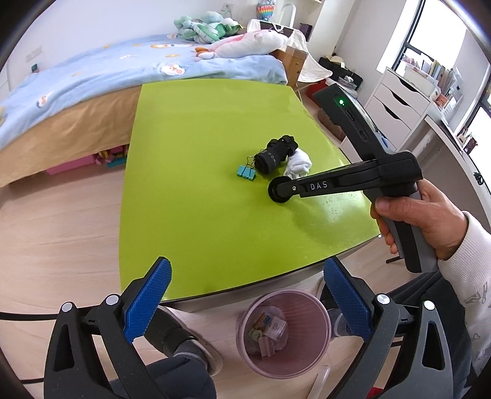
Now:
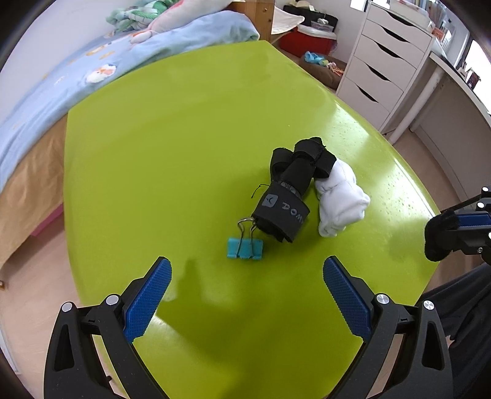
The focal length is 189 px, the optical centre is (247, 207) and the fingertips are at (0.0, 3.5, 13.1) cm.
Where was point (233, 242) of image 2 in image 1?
[241, 166]
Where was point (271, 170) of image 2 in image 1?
[267, 146]
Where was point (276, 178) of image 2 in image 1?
[268, 147]
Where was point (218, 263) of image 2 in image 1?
[230, 176]
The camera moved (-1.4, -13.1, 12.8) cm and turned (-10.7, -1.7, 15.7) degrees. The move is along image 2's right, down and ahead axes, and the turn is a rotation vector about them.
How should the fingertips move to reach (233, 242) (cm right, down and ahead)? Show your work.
Match in image 1: (241, 166)
Lens distortion: small
Without the rotation = (241, 166) rotated by (10.7, 1.7, -15.7) degrees = (230, 130)
Disparity in y = 130 - 242 = -112 px
Pixels from centre = 130 - 207 = -77 px
Depth = (focal length · move down - pixels from centre · move ahead) / disparity = (189 · (-13.1) - (-77) · 12.8) / (-112) = (-2475.9 - (-985.6)) / (-112) = -1490.3 / (-112) = 13.3 cm
Right of the camera = (x - centre x) · depth / focal length = (233 - 247) · 13.3 / 189 = -1.0 cm
Down from the camera = (y - centre y) · depth / focal length = (242 - 207) · 13.3 / 189 = 2.5 cm
From the fingertips = (right, down, depth) - fingertips = (-1.0, 2.5, 13.3) - (0.0, 3.5, 13.1) = (-1.0, -1.0, 0.2) cm
Between the fingers? maybe
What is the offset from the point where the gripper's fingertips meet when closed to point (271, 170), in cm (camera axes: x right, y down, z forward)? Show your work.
Match in image 1: (267, 146)
Lens distortion: too large to triangulate
Depth by eye ≈ 13.9 cm
Right of the camera = (x - centre x) · depth / focal length = (271 - 247) · 13.9 / 189 = 1.8 cm
Down from the camera = (y - centre y) · depth / focal length = (170 - 207) · 13.9 / 189 = -2.7 cm
From the fingertips = (right, down, depth) - fingertips = (1.8, -2.7, 13.9) - (0.0, 3.5, 13.1) = (1.8, -6.2, 0.8) cm
Between the fingers? no
